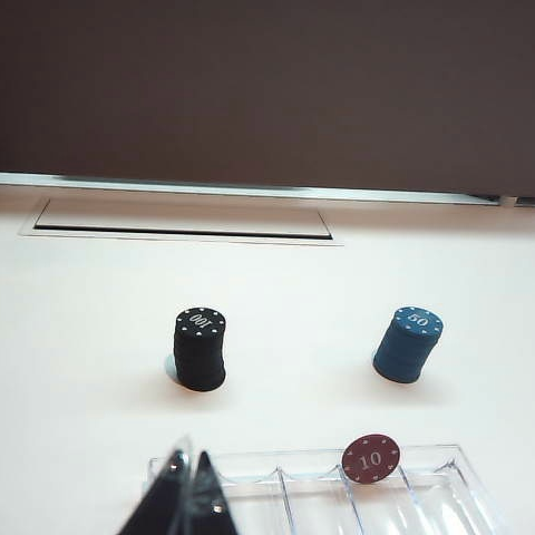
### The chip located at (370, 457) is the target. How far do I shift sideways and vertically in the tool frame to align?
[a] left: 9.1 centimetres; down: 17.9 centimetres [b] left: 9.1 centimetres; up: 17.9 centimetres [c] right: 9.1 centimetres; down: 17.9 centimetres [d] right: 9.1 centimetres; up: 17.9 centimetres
c

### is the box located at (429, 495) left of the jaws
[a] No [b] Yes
a

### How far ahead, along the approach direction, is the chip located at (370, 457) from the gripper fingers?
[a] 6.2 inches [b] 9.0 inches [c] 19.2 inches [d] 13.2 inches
a

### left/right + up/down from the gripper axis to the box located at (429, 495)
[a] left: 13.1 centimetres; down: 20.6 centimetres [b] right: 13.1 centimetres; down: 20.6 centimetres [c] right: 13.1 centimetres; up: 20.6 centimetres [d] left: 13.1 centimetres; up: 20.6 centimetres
b

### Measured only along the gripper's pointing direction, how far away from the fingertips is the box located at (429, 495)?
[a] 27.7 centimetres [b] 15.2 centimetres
b

